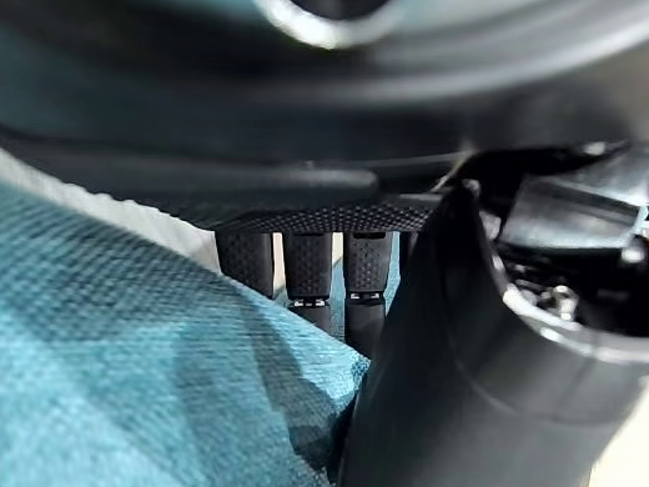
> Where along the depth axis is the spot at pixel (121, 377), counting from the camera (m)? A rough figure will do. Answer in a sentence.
From the viewpoint of this photo, the spot at pixel (121, 377) is 0.07 meters away.
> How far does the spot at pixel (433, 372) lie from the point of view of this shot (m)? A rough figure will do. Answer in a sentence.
Seen from the camera, the spot at pixel (433, 372) lies at a depth of 0.06 meters.
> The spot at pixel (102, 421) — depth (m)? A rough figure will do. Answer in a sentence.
The distance from the camera to the spot at pixel (102, 421) is 0.07 meters.
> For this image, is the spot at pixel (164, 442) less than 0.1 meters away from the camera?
Yes
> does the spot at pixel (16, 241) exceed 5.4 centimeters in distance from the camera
Yes
